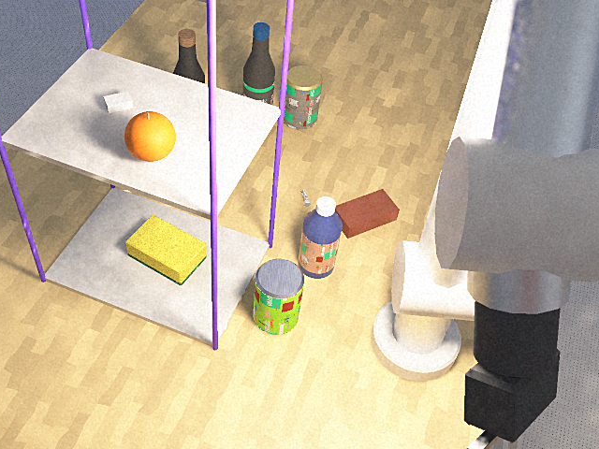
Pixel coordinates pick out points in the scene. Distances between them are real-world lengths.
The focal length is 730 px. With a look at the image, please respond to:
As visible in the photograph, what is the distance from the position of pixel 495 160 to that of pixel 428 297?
0.477m

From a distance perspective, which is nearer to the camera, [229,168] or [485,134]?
[485,134]

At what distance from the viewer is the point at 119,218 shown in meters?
1.268

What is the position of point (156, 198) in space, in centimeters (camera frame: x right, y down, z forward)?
(-17.9, -3.2, 90.5)

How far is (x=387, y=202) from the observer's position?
1.318 metres

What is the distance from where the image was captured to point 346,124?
4.879 feet

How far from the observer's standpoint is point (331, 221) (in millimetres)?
1143

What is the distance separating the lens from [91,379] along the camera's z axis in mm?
1077

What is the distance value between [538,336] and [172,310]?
0.700 metres

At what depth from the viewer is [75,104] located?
0.997 m

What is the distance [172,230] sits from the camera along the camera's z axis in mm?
1211

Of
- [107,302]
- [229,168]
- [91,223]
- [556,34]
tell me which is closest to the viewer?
[556,34]

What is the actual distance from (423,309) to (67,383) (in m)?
0.532

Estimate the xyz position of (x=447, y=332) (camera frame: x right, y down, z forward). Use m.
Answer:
(0.232, 0.169, 1.142)

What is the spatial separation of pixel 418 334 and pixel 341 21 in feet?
3.003

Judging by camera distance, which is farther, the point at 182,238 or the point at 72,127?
the point at 182,238

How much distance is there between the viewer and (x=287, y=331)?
1151 mm

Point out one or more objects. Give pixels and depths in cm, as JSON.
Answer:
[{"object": "block", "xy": [118, 102], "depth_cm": 98.7}, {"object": "bottle", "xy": [259, 67], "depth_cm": 133.1}, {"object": "sponge", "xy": [167, 250], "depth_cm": 118.4}]
